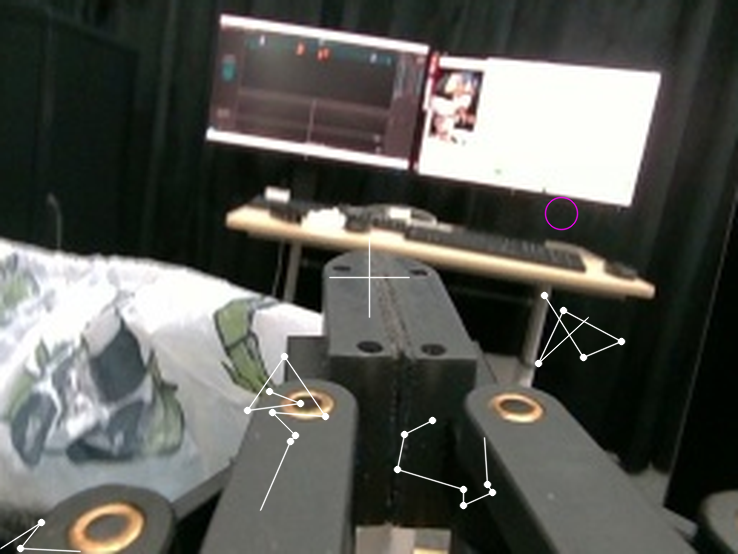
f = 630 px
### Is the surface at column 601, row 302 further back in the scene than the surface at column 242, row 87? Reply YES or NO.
YES

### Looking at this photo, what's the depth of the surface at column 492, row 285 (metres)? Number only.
1.91

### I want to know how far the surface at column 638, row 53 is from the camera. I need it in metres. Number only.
1.95

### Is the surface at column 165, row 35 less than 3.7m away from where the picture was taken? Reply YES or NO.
YES

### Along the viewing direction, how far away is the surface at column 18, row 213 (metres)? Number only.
1.44

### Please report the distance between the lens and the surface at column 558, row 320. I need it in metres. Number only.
2.08

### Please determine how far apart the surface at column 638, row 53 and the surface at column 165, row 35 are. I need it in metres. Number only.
1.50

